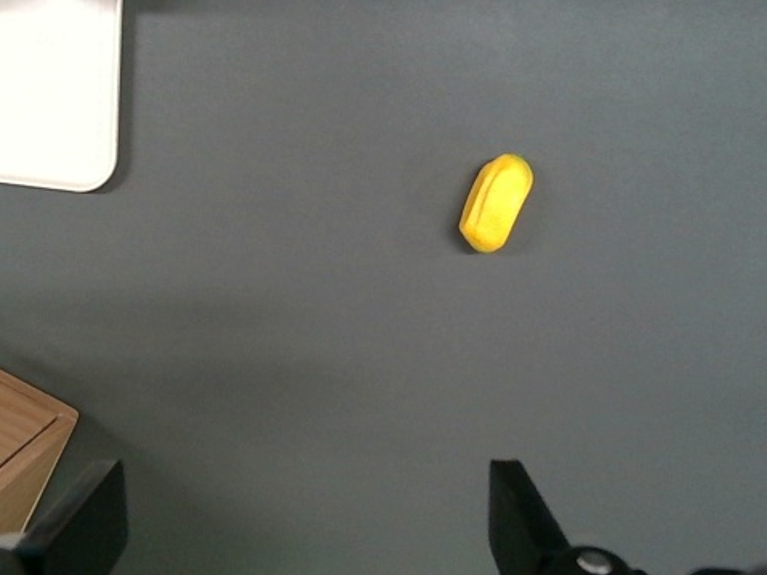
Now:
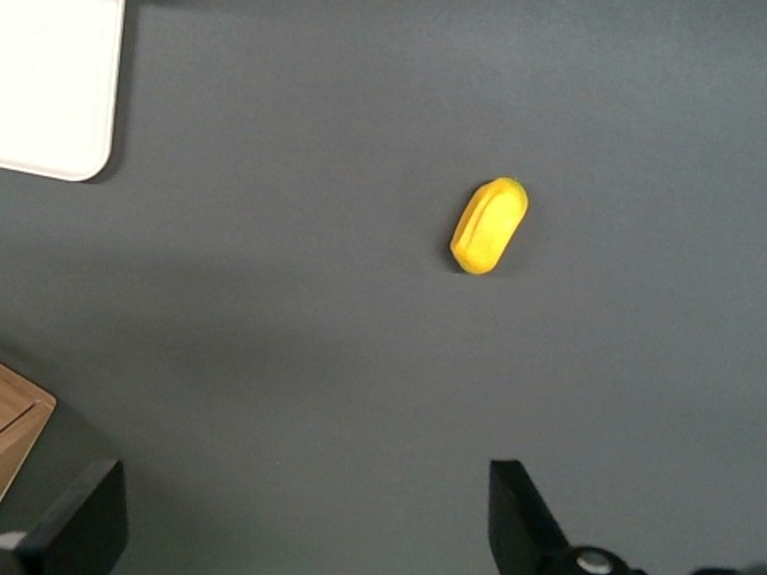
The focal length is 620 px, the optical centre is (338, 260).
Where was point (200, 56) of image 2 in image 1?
[199, 59]
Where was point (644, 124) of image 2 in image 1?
[641, 91]
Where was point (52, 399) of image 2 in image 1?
[74, 412]
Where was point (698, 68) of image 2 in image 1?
[690, 31]
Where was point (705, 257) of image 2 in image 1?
[714, 219]
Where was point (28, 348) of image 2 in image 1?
[47, 362]
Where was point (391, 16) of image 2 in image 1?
[383, 5]
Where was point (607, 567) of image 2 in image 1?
on the gripper
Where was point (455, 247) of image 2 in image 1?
[464, 226]
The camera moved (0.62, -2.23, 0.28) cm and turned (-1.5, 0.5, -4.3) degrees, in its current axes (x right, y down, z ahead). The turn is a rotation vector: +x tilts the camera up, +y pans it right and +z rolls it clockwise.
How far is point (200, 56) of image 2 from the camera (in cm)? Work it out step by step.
Match in image 1: (199, 59)
Lens distortion: small
With the camera's turn undone = (199, 59) rotated by (1.5, -0.5, 4.3) degrees = (208, 30)
Shift in y = 30 − 56 = -26 px
Pixels from centre = 30 − 260 = -230 px
Depth = (focal length × move down − pixels from centre × move ahead) ÷ shift = (620 × (-2.23) − (-230) × 0.28) ÷ (-26) = (-1382.6 − (-64.4)) ÷ (-26) = -1318.2 ÷ (-26) = 50.7 cm
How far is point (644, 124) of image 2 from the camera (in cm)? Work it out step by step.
Match in image 1: (641, 91)
Lens distortion: small
With the camera's turn undone = (641, 91) rotated by (1.5, -0.5, 4.3) degrees = (649, 97)
Shift in y = 97 − 124 = -27 px
Pixels from centre = 97 − 260 = -163 px
Depth = (focal length × move down − pixels from centre × move ahead) ÷ shift = (620 × (-2.23) − (-163) × 0.28) ÷ (-27) = (-1382.6 − (-45.64)) ÷ (-27) = -1336.96 ÷ (-27) = 49.5 cm
